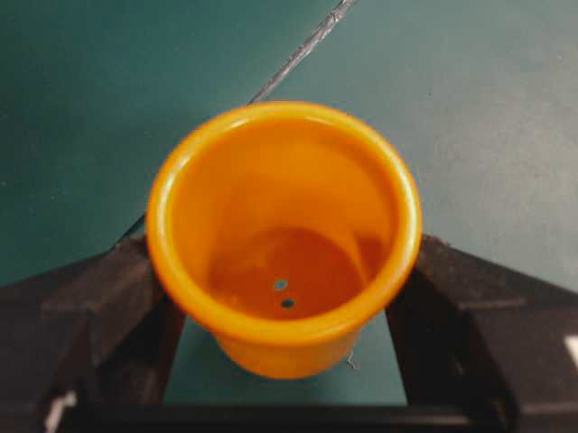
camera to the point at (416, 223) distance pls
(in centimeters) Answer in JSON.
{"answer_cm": 11.4}

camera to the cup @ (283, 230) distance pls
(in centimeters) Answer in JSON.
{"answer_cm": 15.8}

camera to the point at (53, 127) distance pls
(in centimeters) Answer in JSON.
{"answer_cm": 21.5}

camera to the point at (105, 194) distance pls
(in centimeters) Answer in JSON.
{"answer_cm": 19.7}

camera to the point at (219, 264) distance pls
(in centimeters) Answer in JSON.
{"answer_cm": 15.4}

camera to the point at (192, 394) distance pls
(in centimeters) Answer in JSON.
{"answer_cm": 16.4}

